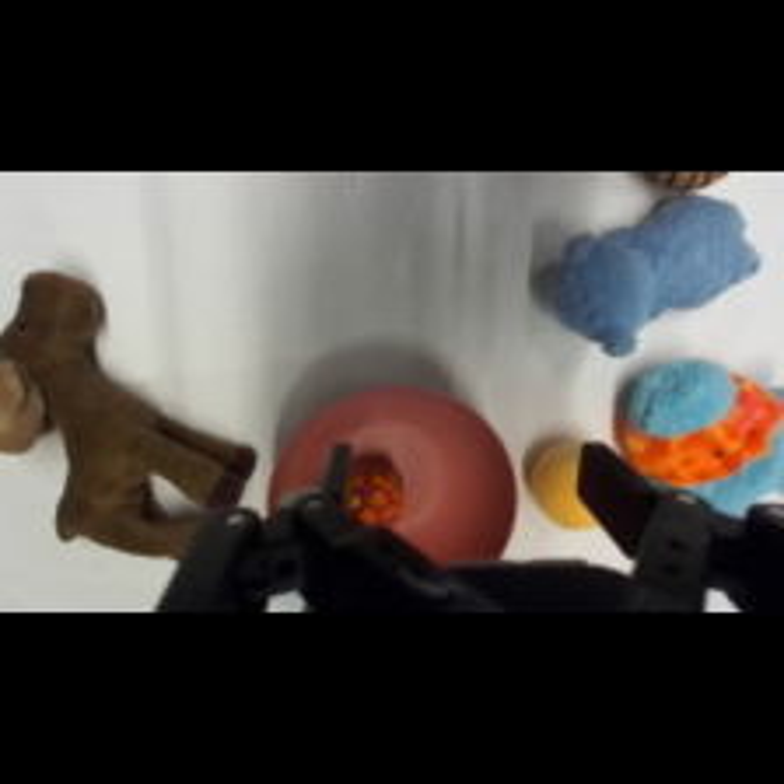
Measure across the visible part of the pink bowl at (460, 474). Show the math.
Actual span ~ 16.4 cm
Opposite edges: (297, 433), (517, 503)
Span in pixels = sqrt((517 - 297)**2 + (503 - 433)**2) = 231 px
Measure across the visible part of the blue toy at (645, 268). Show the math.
Actual span ~ 14.4 cm
Opposite edges: (565, 320), (736, 210)
Span in pixels = sqrt((736 - 565)**2 + (320 - 210)**2) = 203 px
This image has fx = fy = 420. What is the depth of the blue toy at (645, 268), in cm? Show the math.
Depth = focal length * actual span / span in pixels = 420 * 14.4 / 203 = 29.8 cm
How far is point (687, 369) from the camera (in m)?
0.315
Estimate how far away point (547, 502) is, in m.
0.331
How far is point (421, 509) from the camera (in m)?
0.359
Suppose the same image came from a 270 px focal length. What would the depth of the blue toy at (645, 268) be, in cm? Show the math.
Depth = focal length * actual span / span in pixels = 270 * 14.4 / 203 = 19.2 cm
